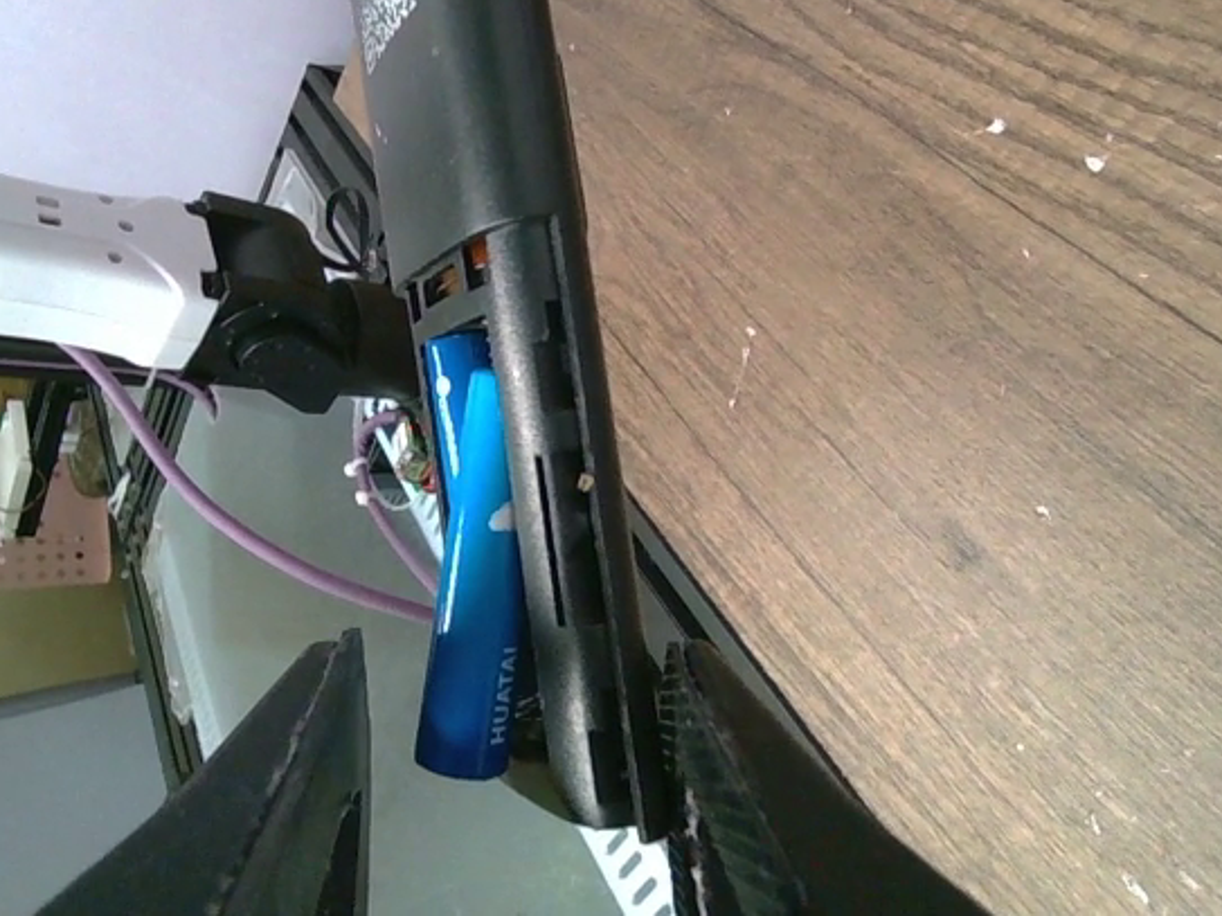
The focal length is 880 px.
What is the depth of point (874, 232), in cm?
30.6
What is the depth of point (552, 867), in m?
0.401
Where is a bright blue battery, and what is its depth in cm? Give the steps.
Pixel: (466, 703)
Edges: (458, 778), (501, 411)
Apparent span = √((501 - 458)² + (778 - 411)²) = 370 px
Physical span ≈ 4.0 cm
Distance = focal length × physical span / apparent span = 880 × 4.0 / 370 = 9.5 cm
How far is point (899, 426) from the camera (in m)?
0.293
